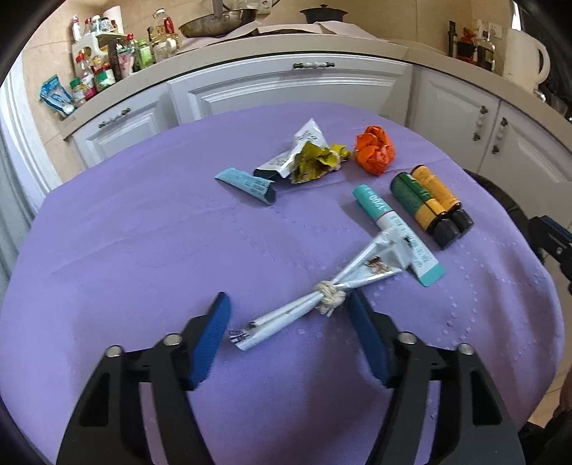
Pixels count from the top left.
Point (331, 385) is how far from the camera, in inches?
3.5 in
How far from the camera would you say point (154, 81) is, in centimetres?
39.0 cm
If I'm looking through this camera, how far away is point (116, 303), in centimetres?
12.3 cm
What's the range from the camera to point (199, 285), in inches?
5.1 in
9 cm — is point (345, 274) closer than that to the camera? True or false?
false
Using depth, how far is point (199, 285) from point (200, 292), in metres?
0.005 m
